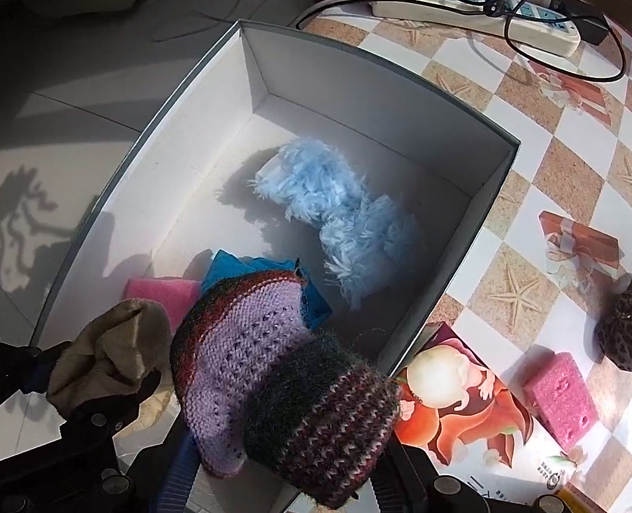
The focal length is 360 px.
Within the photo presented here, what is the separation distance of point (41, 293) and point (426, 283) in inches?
47.88

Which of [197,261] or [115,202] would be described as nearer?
[115,202]

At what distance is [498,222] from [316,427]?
0.25 metres

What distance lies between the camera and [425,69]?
303 millimetres

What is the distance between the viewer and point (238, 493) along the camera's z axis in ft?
0.68

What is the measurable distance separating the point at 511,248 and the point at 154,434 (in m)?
0.31

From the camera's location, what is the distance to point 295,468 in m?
0.08

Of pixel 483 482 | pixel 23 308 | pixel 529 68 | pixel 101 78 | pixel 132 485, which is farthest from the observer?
pixel 101 78

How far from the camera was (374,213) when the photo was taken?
236 mm

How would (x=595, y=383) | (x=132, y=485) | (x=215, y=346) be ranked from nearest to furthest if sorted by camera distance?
(x=132, y=485) < (x=215, y=346) < (x=595, y=383)

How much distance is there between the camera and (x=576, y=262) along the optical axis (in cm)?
25.5

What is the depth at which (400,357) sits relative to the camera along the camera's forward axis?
166mm

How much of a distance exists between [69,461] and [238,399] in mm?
76

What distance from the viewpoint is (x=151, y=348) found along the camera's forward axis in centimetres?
14.3

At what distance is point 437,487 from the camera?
6.8 cm

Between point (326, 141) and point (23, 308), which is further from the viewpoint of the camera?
point (23, 308)

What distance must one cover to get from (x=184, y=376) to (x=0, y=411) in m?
1.53

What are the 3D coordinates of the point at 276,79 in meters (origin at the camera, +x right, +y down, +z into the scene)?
(-0.030, -0.151, 0.282)

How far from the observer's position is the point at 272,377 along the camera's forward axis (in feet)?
0.30

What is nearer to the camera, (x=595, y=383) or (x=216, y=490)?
(x=216, y=490)

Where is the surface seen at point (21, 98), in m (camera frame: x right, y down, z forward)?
(-1.314, -0.824, 1.175)

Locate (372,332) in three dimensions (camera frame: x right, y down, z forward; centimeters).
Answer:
(4.2, 5.5, 26.3)

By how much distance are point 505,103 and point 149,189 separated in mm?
313
